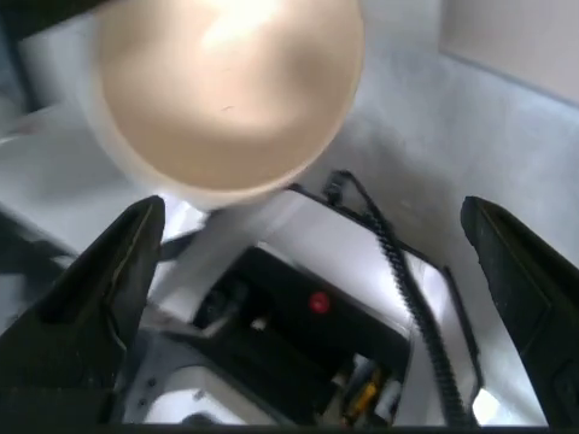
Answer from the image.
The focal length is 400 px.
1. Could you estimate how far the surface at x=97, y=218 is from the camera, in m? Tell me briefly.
The z-distance from the camera to the surface at x=97, y=218 is 0.827 meters.
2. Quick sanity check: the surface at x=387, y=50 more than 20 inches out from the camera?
yep
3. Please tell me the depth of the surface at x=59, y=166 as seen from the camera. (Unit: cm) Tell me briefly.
The surface at x=59, y=166 lies at roughly 71.6 centimeters from the camera.
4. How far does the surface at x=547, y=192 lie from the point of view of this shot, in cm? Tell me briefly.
In camera coordinates, the surface at x=547, y=192 has a depth of 64.6 centimeters.
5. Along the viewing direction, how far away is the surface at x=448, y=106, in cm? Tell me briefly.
In camera coordinates, the surface at x=448, y=106 has a depth of 69.5 centimeters.
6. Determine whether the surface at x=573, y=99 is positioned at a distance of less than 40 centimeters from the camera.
nope
